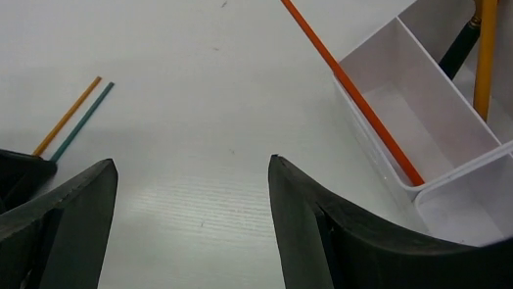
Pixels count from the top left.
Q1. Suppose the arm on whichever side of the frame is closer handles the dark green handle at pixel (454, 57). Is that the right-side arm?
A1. Yes

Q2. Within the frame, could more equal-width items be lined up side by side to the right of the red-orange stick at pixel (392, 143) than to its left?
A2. No

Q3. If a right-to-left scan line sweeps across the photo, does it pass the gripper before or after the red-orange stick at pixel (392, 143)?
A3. After

